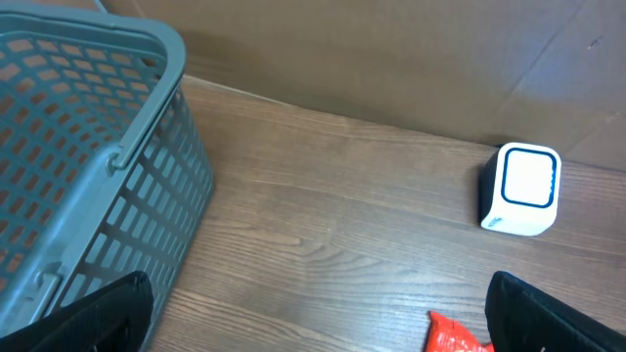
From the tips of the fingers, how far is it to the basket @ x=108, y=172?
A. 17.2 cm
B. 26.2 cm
B
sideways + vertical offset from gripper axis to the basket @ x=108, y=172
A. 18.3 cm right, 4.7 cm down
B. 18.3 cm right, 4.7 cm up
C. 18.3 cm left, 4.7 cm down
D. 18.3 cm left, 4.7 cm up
C
